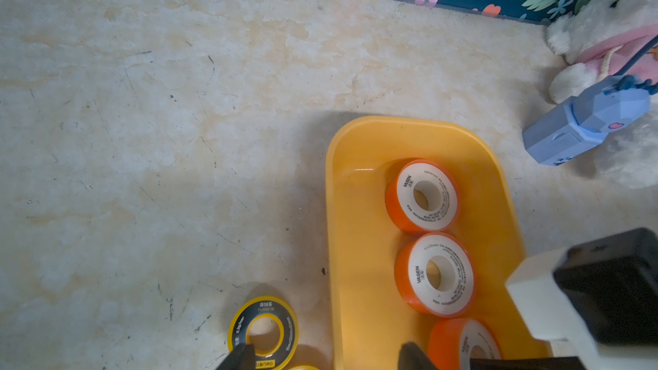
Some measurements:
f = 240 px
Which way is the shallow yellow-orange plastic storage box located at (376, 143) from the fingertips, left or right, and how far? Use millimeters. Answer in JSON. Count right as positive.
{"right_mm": 42}
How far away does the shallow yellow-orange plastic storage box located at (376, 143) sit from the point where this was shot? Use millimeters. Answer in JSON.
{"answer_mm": 229}
